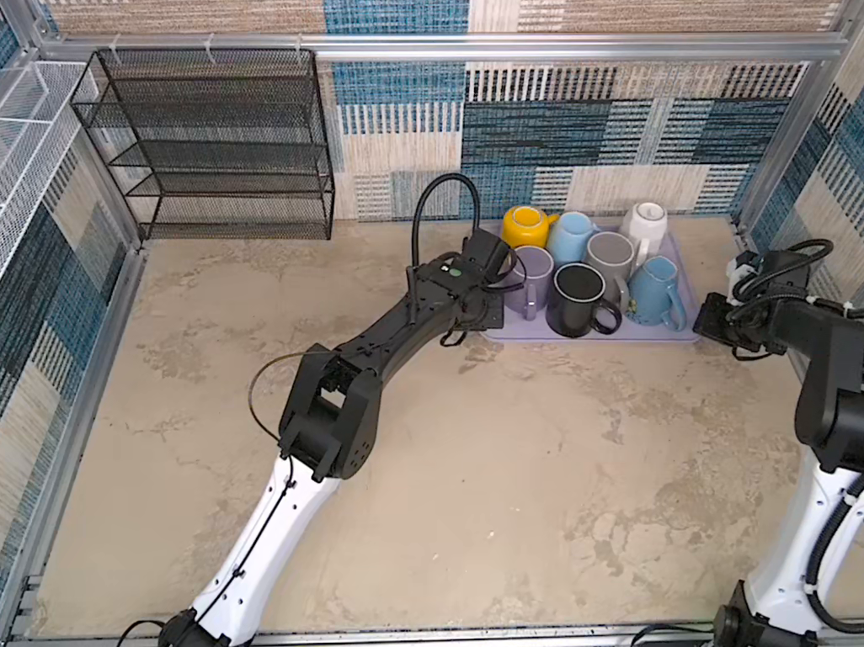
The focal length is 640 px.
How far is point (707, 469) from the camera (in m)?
0.92
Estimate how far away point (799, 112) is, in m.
1.06
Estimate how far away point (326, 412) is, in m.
0.69
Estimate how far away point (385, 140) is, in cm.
113.1
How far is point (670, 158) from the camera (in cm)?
117.2
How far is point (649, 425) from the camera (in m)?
0.97
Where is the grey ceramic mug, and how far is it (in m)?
(614, 253), 1.030 m
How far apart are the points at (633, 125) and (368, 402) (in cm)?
75.2
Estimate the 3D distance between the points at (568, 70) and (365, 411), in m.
0.68
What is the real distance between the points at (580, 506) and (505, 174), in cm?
60.2
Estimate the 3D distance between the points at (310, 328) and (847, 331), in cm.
76.6
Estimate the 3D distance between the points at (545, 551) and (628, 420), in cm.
24.6
